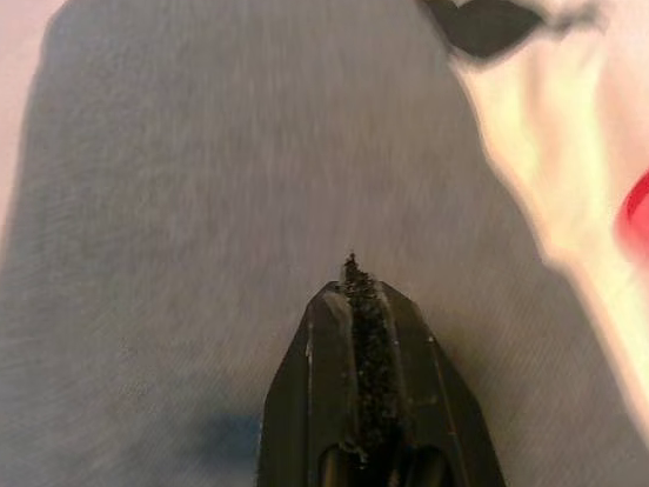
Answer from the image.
Distance of the surface at x=396, y=315 from the lens?
Answer:
8.8 cm
Distance of the surface at x=349, y=326 from the lens?
Answer:
8.5 cm
Distance of the surface at x=570, y=209 from the lens?
Answer:
19.2 cm
Distance of the surface at x=313, y=321 from the lens?
Answer:
8.9 cm
Distance of the surface at x=524, y=17 from the lens?
Answer:
25.9 cm
Distance of the surface at x=622, y=38 from the lens?
Answer:
24.4 cm
At what distance from the camera does the surface at x=609, y=39 appear?
Answer:
24.4 cm
